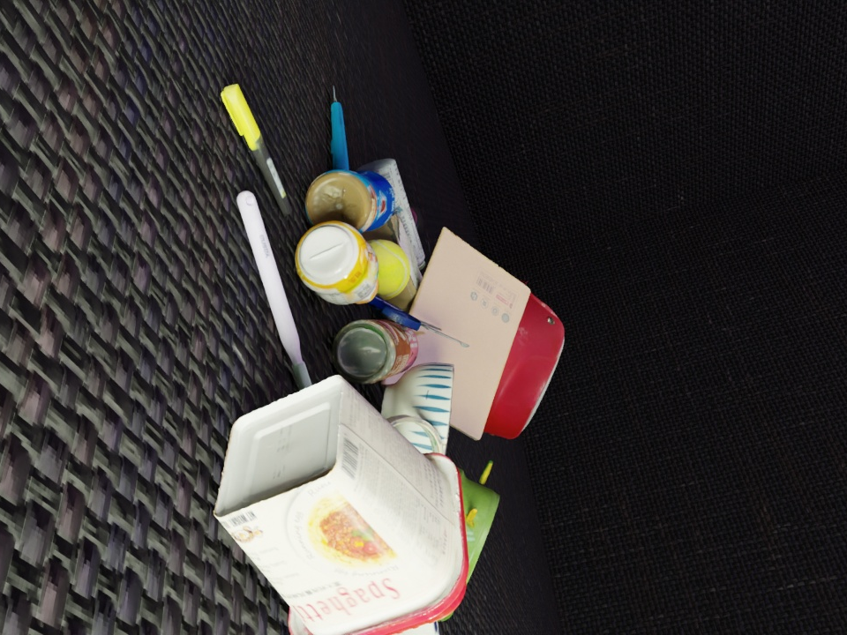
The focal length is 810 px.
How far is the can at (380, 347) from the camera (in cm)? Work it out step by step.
Edge pixels: (333, 350), (418, 350)
True size: about 8.1 cm
Apparent size = 418 - 333 = 85 px
Distance = focal length * true size / apparent size = 810 * 8.1 / 85 = 77.2 cm
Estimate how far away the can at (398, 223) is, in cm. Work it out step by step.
Edge pixels: (383, 158), (419, 274)
True size: about 15.6 cm
Apparent size = sqrt((419 - 383)^2 + (274 - 158)^2) = 121 px
Distance = focal length * true size / apparent size = 810 * 15.6 / 121 = 104.4 cm
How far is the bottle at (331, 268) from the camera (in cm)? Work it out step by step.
Edge pixels: (337, 221), (337, 305)
True size: about 7.3 cm
Apparent size = 305 - 221 = 84 px
Distance = focal length * true size / apparent size = 810 * 7.3 / 84 = 70.4 cm
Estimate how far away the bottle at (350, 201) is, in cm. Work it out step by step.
Edge pixels: (305, 201), (394, 201)
True size: about 9.3 cm
Apparent size = 394 - 305 = 89 px
Distance = focal length * true size / apparent size = 810 * 9.3 / 89 = 84.6 cm
